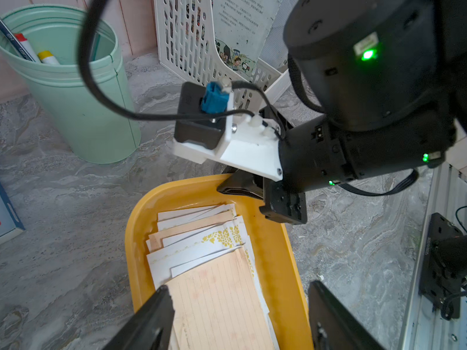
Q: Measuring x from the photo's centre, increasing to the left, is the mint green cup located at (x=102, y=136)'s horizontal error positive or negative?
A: Positive
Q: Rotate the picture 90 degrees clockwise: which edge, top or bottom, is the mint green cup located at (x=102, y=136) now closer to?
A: Top
